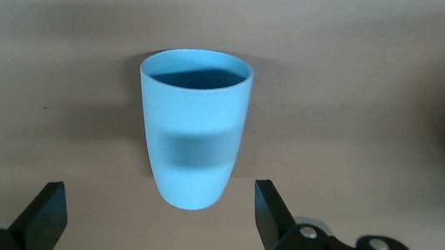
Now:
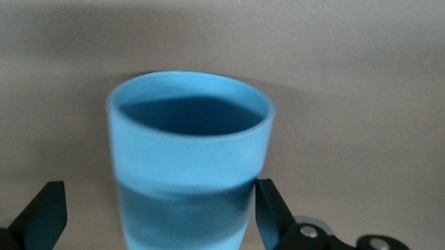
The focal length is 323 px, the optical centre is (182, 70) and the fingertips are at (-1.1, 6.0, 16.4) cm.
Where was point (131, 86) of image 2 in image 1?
[152, 61]
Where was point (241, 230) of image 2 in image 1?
[233, 157]
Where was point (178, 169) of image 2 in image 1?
[190, 111]
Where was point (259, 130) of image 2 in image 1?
[242, 86]
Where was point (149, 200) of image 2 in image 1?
[171, 135]
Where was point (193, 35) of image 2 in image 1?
[194, 20]
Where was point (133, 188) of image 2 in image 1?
[159, 128]
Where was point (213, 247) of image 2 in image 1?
[217, 166]
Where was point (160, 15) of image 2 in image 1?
[166, 6]
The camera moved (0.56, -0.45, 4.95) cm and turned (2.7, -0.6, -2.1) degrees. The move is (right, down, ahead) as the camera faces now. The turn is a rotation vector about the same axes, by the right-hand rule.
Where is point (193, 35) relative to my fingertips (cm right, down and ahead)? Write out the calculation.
Match in image 1: (194, 20)
Lens distortion: small
Without the rotation = (194, 20) rotated by (-2.7, 0.6, 2.1) degrees = (199, 36)
Disparity in x = 199 − 193 = 6 px, too small to triangulate
Estimated depth ≈ 18.3 cm
Right of the camera = (x − centre x) × depth ÷ focal length = (193 − 182) × 18.3 ÷ 323 = 0.6 cm
Down from the camera = (y − centre y) × depth ÷ focal length = (35 − 70) × 18.3 ÷ 323 = -2.0 cm
Offset = (right, down, depth) − fingertips = (0.6, -2.0, 18.3) − (-1.1, 6.0, 16.4) = (1.7, -8.0, 1.9) cm
Between the fingers? no
